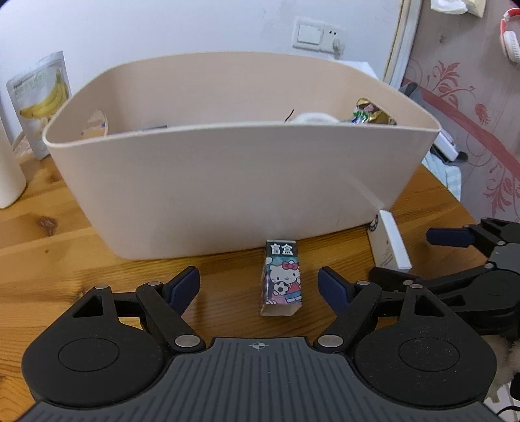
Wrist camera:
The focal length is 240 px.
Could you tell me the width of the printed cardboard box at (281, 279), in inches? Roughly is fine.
1 inch
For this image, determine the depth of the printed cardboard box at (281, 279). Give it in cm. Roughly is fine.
15 centimeters
